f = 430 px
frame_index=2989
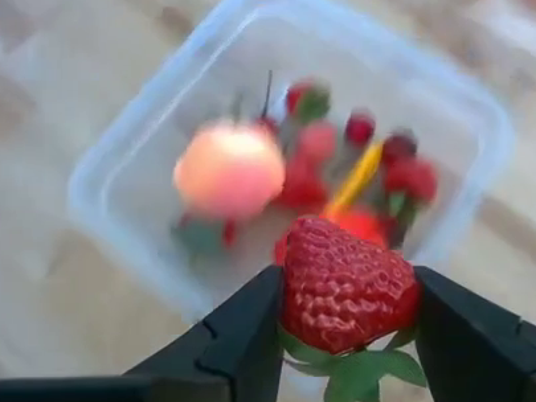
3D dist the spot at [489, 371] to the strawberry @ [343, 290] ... 3.5 cm
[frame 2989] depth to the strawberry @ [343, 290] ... 9.3 cm
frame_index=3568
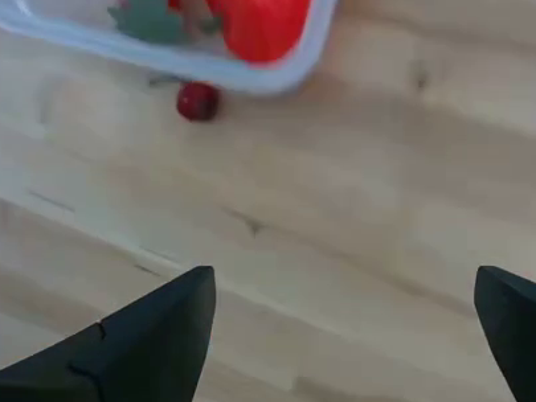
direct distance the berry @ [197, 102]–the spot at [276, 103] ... 4.3 cm
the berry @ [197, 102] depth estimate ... 24.0 cm
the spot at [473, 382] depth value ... 21.5 cm
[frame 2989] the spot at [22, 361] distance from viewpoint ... 27.0 cm
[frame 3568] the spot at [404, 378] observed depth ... 22.7 cm
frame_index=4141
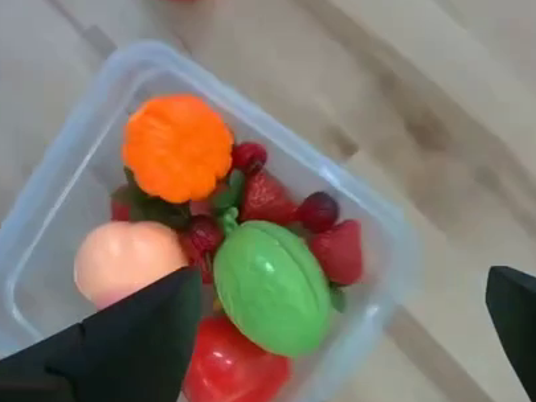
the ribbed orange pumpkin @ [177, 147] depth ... 20.5 cm
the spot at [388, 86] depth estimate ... 24.3 cm
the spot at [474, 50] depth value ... 23.1 cm
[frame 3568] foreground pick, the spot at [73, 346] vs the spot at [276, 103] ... the spot at [73, 346]
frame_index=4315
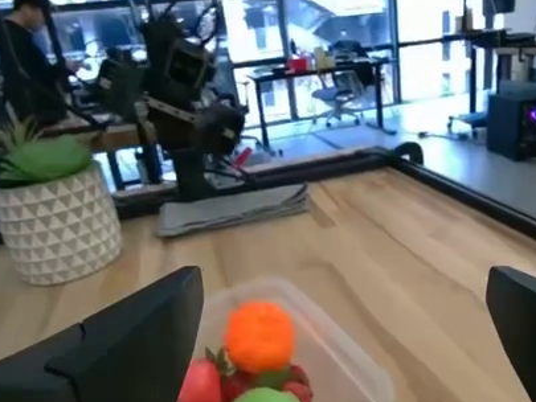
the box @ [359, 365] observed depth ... 33.0 cm
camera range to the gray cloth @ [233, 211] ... 67.1 cm
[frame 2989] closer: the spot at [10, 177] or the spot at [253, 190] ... the spot at [253, 190]
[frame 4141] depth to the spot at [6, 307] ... 30.2 cm
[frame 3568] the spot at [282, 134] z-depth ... 24.0 cm
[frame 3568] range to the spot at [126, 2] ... 22.9 cm
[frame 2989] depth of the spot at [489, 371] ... 6.5 cm
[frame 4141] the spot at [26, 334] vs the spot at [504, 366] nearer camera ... the spot at [504, 366]
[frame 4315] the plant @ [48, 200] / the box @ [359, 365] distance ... 40.7 cm
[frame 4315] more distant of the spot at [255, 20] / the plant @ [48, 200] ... the spot at [255, 20]
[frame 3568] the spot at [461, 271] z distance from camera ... 21.4 cm
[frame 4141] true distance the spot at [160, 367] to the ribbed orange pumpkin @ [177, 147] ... 13.6 cm
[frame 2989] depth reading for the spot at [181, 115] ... 30.2 cm
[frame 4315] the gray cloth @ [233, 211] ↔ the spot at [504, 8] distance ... 423.8 cm
